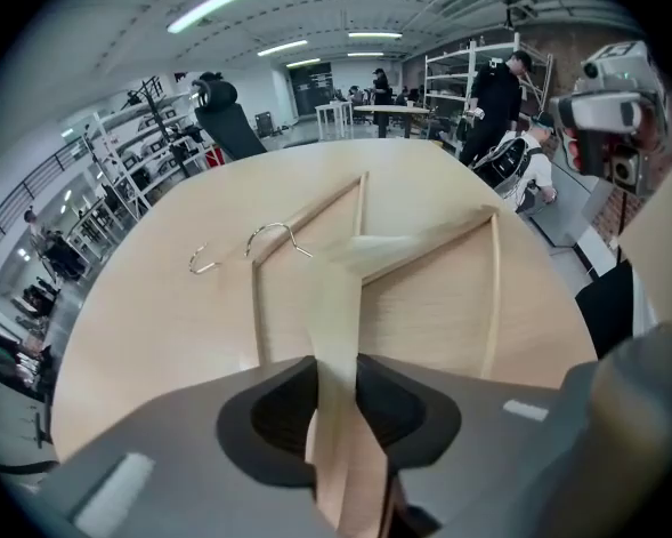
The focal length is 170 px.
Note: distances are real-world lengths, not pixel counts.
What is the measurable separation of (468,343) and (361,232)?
5.80 inches

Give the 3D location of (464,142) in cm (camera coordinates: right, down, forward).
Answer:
(135.7, -133.0, 131.7)

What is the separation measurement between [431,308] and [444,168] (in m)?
0.330

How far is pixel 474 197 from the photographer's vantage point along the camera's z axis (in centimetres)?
22.4

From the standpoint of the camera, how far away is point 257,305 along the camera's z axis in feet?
0.472

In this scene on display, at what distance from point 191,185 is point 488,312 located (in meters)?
0.782

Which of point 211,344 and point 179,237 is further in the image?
point 179,237

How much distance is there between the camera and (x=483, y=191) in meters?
0.236

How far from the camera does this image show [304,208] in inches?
8.71

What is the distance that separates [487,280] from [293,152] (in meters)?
0.538

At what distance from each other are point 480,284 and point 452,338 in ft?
0.211

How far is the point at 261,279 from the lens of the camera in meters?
0.162

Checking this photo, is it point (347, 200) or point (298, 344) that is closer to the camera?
point (298, 344)

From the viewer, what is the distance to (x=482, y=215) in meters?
0.180

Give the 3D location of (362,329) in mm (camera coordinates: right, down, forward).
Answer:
(20, 45, 123)

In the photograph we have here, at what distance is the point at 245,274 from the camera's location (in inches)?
6.58

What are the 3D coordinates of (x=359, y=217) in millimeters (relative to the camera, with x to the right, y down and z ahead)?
(29, -63, 204)

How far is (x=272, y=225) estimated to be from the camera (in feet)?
0.703

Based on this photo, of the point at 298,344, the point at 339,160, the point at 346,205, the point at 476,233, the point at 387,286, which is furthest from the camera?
the point at 339,160

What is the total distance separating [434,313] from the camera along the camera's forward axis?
124mm

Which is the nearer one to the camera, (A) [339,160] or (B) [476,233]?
(B) [476,233]

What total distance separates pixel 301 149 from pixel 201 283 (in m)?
0.479

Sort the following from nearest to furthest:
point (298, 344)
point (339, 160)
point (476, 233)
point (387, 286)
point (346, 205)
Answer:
1. point (298, 344)
2. point (387, 286)
3. point (476, 233)
4. point (346, 205)
5. point (339, 160)
